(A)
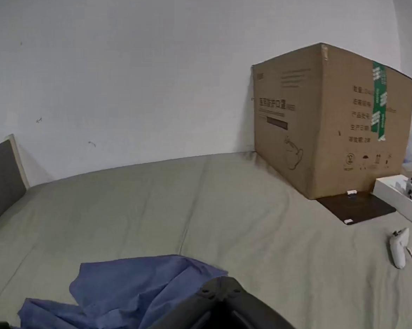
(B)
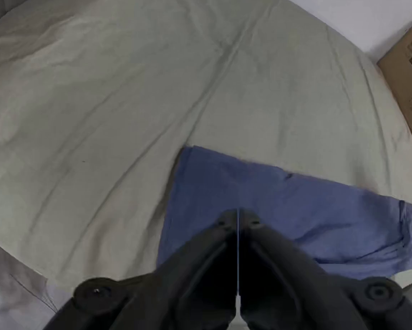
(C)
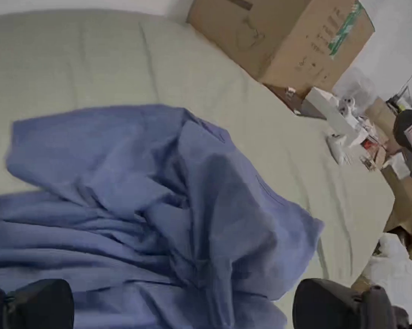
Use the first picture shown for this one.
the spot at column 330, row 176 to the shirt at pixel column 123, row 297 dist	66.8 cm.
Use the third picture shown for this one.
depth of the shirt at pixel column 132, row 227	20.6 cm.
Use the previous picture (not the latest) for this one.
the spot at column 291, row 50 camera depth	45.0 cm.
